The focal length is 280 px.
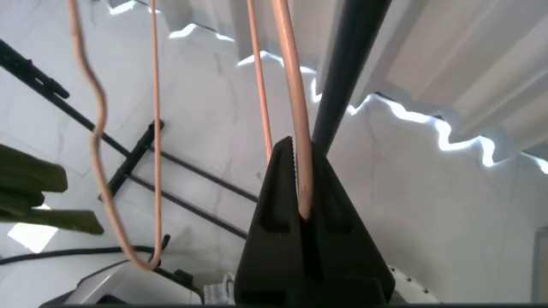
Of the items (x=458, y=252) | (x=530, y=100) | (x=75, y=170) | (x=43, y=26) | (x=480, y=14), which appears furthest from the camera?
(x=43, y=26)

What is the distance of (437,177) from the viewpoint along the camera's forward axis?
112.6cm

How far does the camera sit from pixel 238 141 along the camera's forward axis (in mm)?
1196

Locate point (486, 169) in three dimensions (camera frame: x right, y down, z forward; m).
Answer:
(0.896, 0.066, 1.134)

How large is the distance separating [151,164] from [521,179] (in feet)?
5.036

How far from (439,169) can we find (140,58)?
4.829 feet

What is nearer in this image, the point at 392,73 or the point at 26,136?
the point at 392,73

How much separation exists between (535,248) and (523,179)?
0.273 metres

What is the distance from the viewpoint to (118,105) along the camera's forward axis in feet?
4.182

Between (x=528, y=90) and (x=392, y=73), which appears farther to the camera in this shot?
(x=392, y=73)

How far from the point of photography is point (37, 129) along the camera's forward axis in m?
1.238

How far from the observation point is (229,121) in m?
1.232

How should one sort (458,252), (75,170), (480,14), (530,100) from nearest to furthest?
(480,14), (530,100), (458,252), (75,170)

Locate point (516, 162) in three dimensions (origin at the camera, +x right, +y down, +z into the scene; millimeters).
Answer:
(1028, 38, 1140)

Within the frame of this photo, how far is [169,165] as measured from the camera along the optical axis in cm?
116.4

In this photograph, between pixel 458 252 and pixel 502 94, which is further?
pixel 458 252

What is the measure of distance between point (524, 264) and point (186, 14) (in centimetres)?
178.1

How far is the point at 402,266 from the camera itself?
1.011 meters

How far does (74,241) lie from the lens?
105.1 cm

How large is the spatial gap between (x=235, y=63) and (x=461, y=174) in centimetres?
111.5

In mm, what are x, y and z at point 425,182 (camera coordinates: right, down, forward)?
(629, 117, 1119)

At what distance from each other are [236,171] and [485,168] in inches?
40.83

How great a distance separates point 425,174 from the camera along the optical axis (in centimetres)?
112.9
